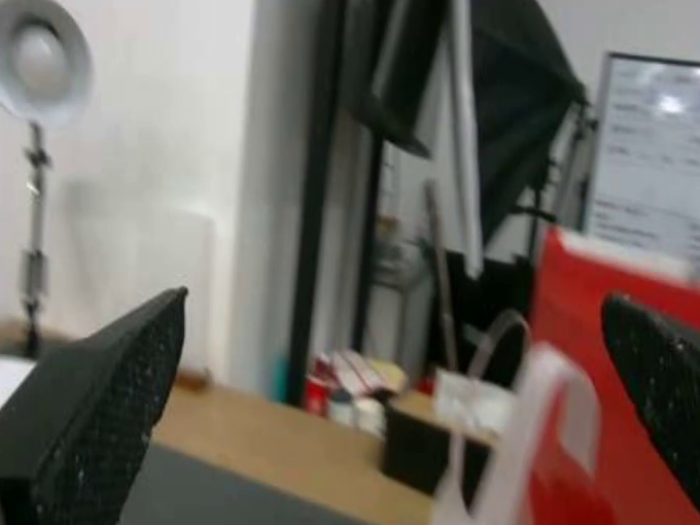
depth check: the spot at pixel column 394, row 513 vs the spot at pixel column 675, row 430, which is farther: spot at pixel column 394, row 513
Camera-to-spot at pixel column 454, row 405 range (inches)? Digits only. 28.1
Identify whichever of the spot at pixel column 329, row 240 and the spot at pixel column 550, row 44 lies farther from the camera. spot at pixel column 550, row 44
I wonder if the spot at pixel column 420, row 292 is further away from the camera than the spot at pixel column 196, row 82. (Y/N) Y
